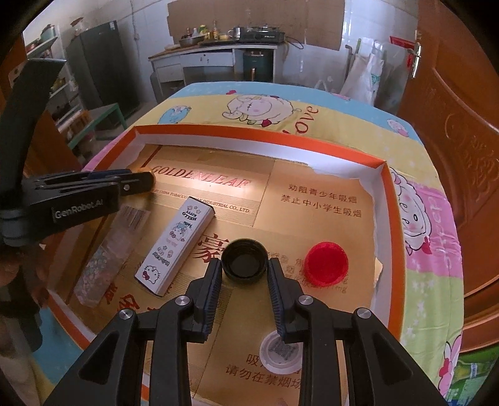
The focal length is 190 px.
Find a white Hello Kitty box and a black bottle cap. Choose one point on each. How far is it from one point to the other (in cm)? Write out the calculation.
White Hello Kitty box: pixel (178, 247), depth ≈ 12.6 cm
Black bottle cap: pixel (245, 261), depth ≈ 12.1 cm
Difference across the image ≈ 4.7 cm
Depth difference = 12.6 - 12.1 = 0.5 cm
Straight-line distance = sqrt(difference across the image^2 + depth difference^2) = sqrt(4.7^2 + 0.5^2) = 4.7 cm
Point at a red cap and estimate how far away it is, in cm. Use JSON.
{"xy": [326, 264], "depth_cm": 11.5}
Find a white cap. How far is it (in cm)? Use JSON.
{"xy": [281, 351], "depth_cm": 9.1}
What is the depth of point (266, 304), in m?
0.115
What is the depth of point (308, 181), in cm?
16.9
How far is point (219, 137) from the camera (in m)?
0.188
